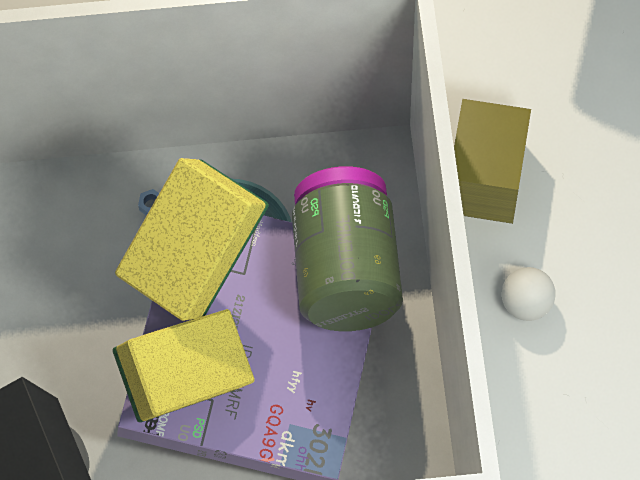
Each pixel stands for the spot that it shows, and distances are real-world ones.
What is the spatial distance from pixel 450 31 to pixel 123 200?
0.320 m

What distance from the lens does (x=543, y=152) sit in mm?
1575

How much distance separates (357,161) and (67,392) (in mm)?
308

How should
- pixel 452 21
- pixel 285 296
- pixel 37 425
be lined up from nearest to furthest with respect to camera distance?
pixel 37 425, pixel 285 296, pixel 452 21

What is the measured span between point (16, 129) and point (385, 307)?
34.9cm

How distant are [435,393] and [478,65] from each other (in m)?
0.303

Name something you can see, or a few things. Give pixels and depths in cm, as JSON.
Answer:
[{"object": "jar", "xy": [345, 250], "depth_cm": 139.3}, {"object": "ball", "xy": [528, 294], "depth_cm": 147.7}]

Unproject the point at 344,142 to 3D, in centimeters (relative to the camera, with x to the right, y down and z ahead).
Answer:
(2.1, -8.2, 158.0)

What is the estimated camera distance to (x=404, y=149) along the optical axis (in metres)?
1.576

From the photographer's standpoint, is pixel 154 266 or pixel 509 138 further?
pixel 509 138

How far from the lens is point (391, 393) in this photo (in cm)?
148.5

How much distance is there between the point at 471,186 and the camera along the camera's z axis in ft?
4.924

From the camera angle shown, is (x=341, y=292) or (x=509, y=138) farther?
(x=509, y=138)

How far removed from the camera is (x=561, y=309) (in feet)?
4.971

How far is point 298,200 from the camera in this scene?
56.96 inches

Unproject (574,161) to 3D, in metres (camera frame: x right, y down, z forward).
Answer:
(0.213, -0.066, 1.571)

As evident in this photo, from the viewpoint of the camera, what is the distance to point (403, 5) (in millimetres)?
1414

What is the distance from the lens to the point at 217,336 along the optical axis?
55.27 inches
